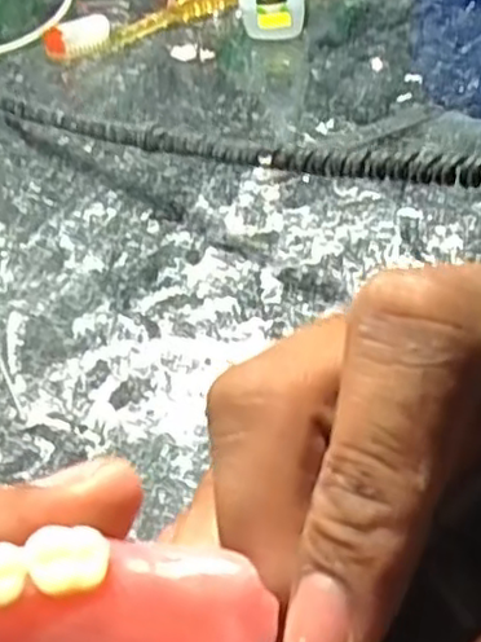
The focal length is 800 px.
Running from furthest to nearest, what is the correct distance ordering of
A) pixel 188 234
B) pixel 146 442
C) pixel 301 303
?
pixel 188 234, pixel 301 303, pixel 146 442

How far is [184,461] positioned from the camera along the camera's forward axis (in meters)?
0.274

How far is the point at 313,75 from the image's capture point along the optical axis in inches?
17.29

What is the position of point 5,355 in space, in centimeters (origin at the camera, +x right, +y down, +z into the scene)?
(-8.9, 1.4, 31.9)

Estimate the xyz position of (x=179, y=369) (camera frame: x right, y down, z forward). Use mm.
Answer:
(-23, 18, 304)

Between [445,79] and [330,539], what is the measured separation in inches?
14.47

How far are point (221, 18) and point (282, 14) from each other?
50mm

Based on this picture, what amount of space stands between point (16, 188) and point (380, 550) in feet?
1.096

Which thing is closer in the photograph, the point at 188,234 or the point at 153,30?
the point at 188,234

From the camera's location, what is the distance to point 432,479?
0.332 ft

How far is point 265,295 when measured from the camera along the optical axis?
1.067 feet

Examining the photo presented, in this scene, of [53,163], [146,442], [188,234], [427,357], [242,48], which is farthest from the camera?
[242,48]

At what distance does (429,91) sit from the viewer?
0.417m

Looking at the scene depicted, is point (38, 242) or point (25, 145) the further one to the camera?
point (25, 145)

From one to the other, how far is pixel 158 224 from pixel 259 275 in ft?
0.194

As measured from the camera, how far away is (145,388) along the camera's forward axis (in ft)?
0.982

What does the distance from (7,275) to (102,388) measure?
0.272ft

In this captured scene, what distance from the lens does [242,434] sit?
121 millimetres

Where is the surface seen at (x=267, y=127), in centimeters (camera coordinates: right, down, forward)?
(1.4, -9.6, 40.9)

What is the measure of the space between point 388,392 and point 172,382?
0.203 m

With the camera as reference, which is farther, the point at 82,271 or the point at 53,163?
the point at 53,163

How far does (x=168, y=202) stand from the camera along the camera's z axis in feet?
1.235

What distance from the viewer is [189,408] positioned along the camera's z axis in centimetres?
29.2
